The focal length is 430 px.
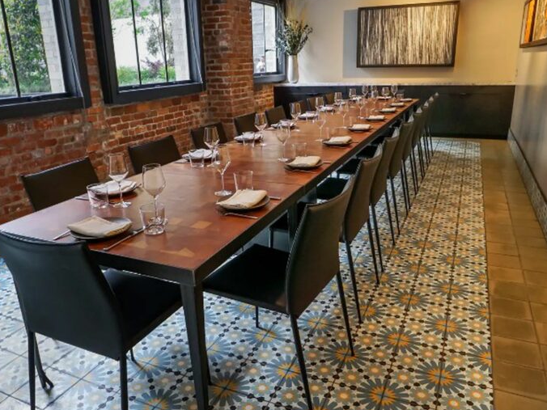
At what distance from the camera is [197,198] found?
6.64 feet

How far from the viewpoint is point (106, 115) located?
4.49 metres

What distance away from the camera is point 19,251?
4.43 ft

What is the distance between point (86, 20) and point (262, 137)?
2.23 meters

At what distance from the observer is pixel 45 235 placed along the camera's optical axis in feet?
5.34

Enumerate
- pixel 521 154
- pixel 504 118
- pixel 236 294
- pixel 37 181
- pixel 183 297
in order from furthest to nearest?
pixel 504 118
pixel 521 154
pixel 37 181
pixel 236 294
pixel 183 297

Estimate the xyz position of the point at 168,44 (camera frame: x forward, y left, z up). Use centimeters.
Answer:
(552, 136, 207)

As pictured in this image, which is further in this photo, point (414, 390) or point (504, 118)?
point (504, 118)

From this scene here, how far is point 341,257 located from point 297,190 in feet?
3.98

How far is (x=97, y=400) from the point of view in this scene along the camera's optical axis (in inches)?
72.5

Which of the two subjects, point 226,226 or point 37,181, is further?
point 37,181

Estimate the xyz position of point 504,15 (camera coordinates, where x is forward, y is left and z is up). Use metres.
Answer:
(6.98, -3.71, 3.05)

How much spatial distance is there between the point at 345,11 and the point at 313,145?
5931 mm

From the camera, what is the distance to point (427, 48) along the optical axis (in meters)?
7.47

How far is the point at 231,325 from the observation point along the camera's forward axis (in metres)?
2.38

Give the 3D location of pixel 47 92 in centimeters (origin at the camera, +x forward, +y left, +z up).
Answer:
(404, 215, 107)

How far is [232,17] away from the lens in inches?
233

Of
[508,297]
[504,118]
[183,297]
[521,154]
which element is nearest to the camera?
[183,297]

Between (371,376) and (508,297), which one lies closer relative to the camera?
(371,376)

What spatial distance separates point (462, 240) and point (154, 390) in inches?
101

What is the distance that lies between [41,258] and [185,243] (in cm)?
46

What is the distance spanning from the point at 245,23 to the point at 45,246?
18.7 ft

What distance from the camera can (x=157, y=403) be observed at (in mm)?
1823
